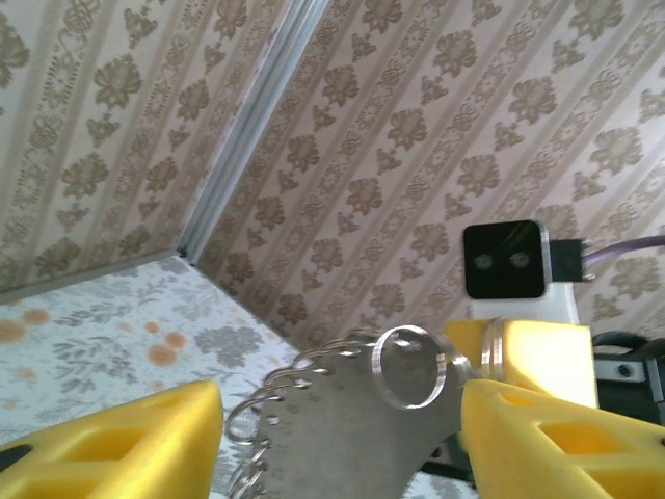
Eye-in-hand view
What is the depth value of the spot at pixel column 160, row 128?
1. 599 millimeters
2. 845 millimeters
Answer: 1
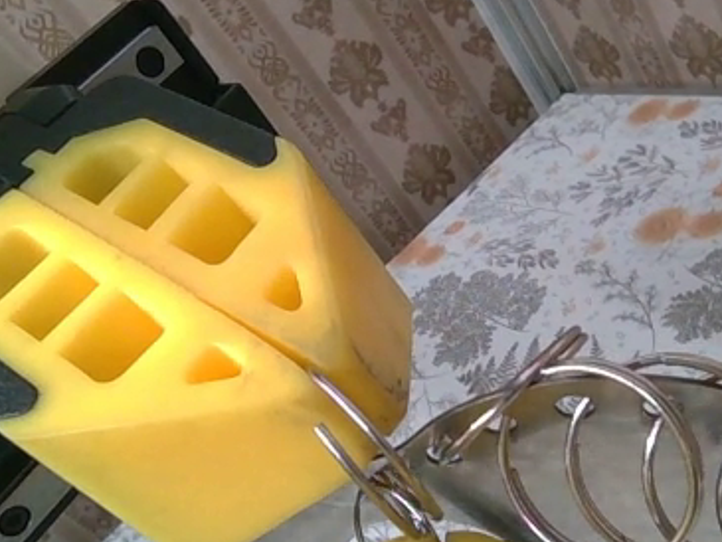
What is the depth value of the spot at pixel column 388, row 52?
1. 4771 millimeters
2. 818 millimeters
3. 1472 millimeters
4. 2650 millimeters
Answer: 2
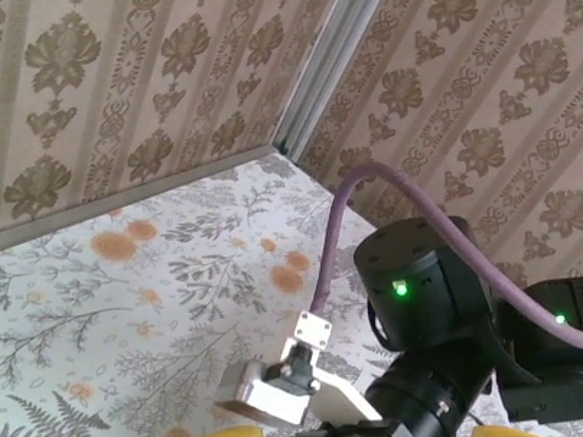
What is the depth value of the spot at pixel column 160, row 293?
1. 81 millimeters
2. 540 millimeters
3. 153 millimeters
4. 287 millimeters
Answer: 2
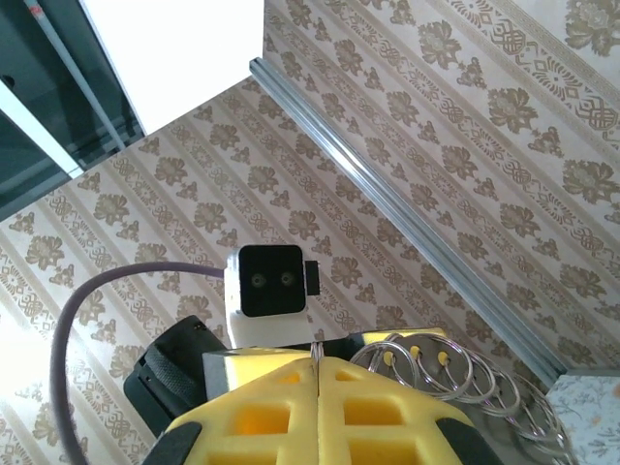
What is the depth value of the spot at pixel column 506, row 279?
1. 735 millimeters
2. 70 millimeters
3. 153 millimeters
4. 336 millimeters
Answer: 1
